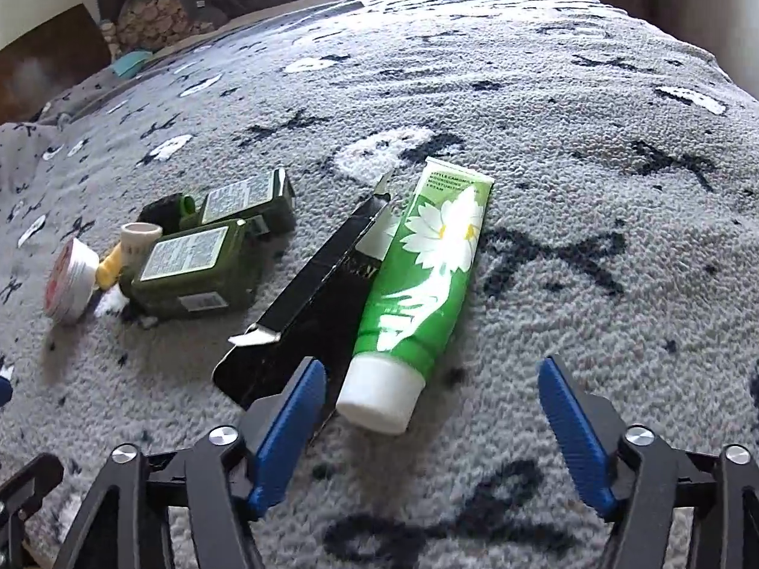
Q1. How wide is the green tube at (414, 304) from the gripper's point of view in inches? Return JSON.
A1. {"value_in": 1.5}

Q2. How far does the camera sit from the green tube at (414, 304) in inches? Return JSON.
A2. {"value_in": 5.7}

